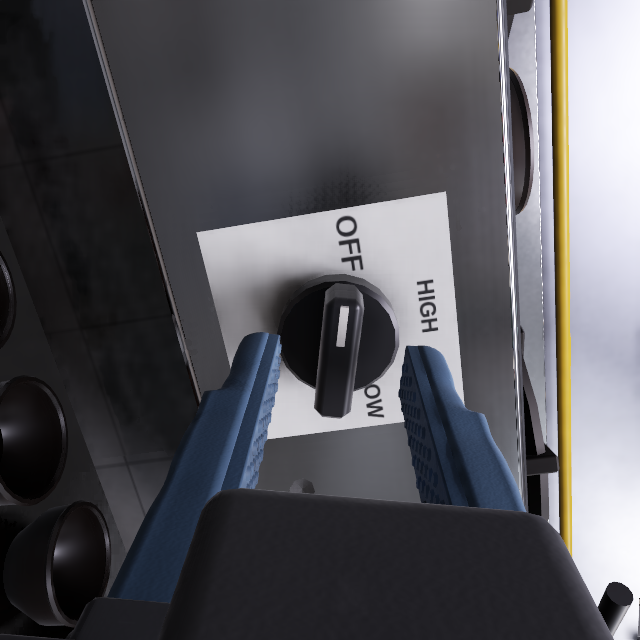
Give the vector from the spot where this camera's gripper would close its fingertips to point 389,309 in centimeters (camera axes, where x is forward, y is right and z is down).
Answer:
(1.7, 1.7, -1.7)

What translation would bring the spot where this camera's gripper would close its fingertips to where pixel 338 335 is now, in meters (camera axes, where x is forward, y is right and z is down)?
(0.000, -0.001, -0.009)

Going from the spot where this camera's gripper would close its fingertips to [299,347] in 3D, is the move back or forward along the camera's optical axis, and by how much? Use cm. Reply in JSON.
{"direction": "forward", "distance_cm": 2.2}

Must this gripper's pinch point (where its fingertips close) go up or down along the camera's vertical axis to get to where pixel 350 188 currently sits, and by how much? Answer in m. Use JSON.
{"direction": "up", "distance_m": 0.056}

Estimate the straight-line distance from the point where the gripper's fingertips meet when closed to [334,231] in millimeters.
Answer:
47

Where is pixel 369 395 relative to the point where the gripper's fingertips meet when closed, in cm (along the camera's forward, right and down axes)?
(4.1, 1.2, 1.5)

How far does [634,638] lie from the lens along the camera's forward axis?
1254mm

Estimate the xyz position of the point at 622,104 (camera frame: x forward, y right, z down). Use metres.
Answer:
(0.853, 0.464, -0.330)

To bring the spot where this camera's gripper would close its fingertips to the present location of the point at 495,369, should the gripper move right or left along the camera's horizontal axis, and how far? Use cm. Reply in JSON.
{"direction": "right", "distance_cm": 5.8}

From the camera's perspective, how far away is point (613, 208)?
0.91 m

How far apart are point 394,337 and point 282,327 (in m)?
0.04

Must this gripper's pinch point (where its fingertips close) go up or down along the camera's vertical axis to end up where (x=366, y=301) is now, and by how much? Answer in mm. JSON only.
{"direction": "up", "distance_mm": 20}

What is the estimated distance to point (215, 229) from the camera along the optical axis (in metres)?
0.19

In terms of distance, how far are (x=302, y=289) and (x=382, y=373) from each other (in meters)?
0.04

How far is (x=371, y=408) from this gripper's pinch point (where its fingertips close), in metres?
0.05

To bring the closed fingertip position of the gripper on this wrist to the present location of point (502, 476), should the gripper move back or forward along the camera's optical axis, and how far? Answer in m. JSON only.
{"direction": "back", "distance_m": 0.062}

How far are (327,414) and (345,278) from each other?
45mm

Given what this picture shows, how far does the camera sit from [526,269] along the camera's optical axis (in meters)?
0.85

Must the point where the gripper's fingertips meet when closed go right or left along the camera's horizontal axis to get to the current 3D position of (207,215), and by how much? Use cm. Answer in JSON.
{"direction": "left", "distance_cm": 4.4}

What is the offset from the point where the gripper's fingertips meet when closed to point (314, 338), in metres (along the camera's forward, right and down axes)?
(0.021, -0.008, -0.007)
